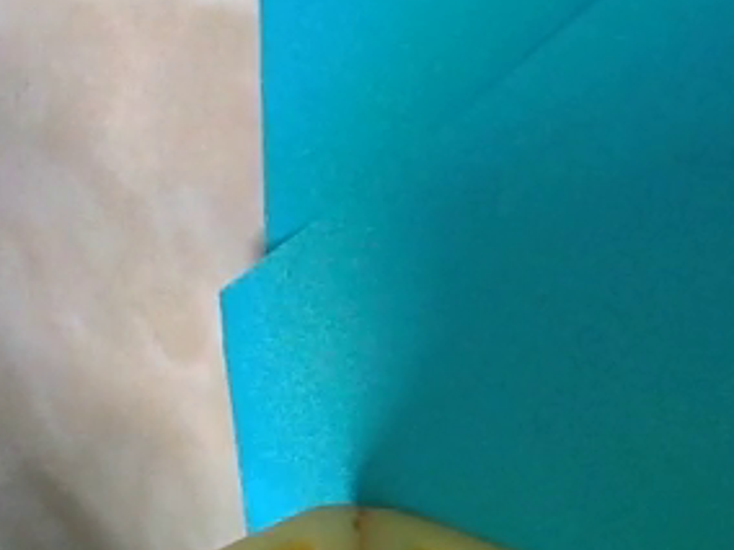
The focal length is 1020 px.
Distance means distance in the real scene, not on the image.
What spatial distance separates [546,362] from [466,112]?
0.019 m

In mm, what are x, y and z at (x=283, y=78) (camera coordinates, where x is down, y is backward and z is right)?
(-15, -78, -6)

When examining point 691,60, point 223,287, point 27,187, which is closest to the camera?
point 691,60

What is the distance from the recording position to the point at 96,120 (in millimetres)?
101

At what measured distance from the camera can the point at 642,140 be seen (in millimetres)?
60

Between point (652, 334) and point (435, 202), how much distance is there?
0.69 inches

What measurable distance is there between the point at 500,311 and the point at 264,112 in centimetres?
2.5

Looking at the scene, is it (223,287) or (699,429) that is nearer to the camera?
(699,429)

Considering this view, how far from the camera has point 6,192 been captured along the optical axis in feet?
0.407

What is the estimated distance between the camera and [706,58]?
55 millimetres

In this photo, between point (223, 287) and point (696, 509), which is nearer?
point (696, 509)

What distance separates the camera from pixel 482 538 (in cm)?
8.4

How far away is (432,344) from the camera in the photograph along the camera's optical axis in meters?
0.079

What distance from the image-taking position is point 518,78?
63 millimetres

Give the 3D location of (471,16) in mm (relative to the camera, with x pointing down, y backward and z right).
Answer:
(-16, -63, 7)

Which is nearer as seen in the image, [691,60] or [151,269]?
[691,60]

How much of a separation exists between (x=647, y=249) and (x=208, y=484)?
70 mm

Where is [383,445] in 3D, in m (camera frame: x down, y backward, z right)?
(0.014, -0.088, 0.001)

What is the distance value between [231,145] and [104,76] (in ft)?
0.061

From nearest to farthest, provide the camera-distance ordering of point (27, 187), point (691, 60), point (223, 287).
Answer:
point (691, 60) < point (223, 287) < point (27, 187)

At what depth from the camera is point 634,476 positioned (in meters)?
0.070

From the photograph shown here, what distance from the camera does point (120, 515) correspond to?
141 millimetres

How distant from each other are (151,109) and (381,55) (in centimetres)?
3.1
